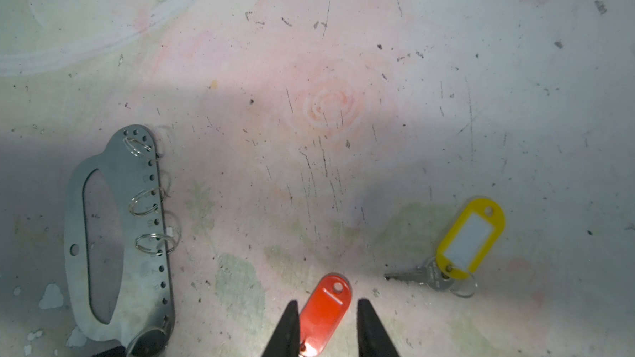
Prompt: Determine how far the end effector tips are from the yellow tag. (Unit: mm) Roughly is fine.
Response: 105 mm.

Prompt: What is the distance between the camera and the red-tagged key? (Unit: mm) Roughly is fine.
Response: 148 mm.

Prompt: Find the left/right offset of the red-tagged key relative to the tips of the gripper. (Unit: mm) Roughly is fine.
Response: 3 mm right.

